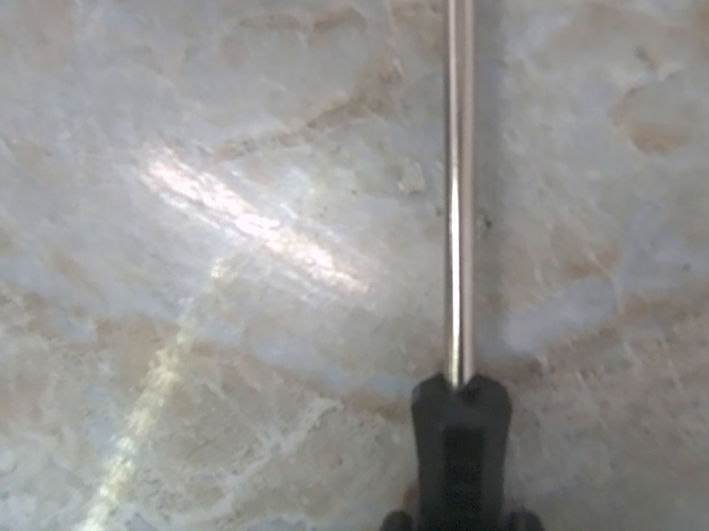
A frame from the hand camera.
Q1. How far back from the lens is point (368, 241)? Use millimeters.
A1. 89 millimeters

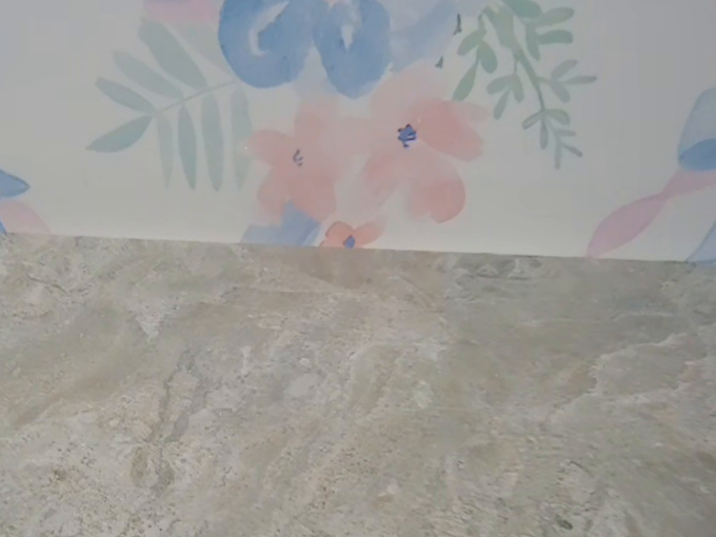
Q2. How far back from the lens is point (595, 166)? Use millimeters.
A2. 521 millimeters

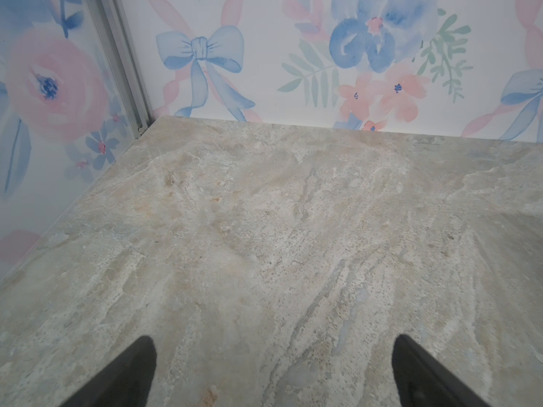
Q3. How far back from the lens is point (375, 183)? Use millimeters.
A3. 305 millimeters

